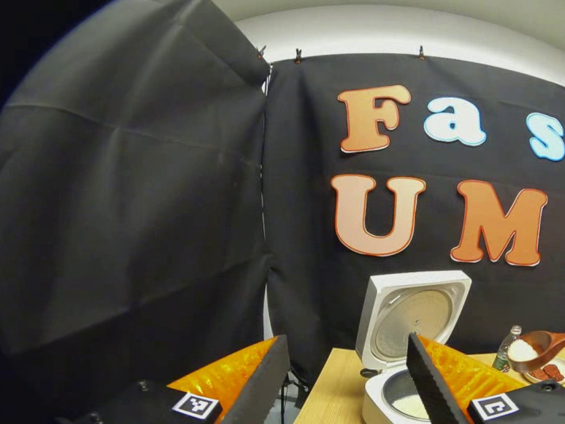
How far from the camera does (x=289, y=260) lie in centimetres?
101.2

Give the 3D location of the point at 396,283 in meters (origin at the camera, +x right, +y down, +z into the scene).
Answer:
(0.184, 0.133, 0.371)

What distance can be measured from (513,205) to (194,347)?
113.2cm

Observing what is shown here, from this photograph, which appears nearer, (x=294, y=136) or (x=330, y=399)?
(x=330, y=399)

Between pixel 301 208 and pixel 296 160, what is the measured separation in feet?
0.738

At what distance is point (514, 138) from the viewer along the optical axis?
607mm

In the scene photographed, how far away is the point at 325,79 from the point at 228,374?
4.028 ft

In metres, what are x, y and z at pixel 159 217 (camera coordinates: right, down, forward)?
(-0.301, 0.009, 0.567)

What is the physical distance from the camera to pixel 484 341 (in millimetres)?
566

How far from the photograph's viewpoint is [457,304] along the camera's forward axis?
393mm

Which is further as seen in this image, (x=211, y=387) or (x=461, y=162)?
(x=461, y=162)

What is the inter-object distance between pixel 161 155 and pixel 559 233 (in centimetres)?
126.8

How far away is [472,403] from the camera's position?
0.043 m

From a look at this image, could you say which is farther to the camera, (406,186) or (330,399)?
(406,186)

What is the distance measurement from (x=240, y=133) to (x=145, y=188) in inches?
19.61

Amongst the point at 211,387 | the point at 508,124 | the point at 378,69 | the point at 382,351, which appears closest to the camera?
the point at 211,387

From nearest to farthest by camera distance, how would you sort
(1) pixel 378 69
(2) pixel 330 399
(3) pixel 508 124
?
(2) pixel 330 399 → (3) pixel 508 124 → (1) pixel 378 69

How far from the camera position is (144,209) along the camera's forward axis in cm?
52.8

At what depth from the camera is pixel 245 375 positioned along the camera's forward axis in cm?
9.4

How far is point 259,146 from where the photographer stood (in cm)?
105.6

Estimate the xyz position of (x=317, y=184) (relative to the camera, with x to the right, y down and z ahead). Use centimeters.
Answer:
(13.6, -12.6, 101.5)

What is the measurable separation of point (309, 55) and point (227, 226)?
1.017 meters

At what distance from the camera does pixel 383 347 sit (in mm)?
401
